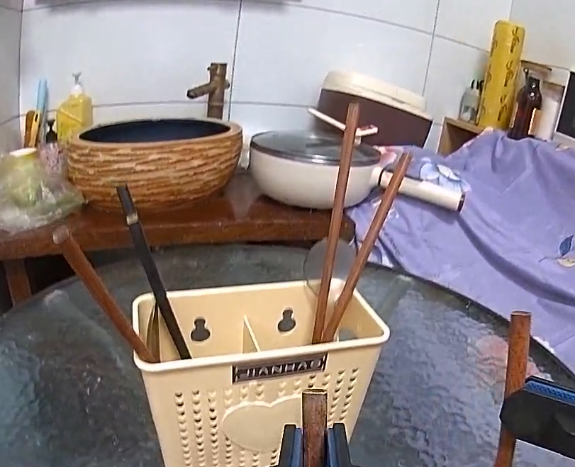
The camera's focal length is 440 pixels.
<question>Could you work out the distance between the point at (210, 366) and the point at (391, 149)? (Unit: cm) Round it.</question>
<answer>93 cm.</answer>
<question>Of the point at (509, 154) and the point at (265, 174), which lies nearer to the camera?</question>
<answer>The point at (265, 174).</answer>
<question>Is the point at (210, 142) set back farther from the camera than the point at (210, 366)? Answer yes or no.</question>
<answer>Yes.</answer>
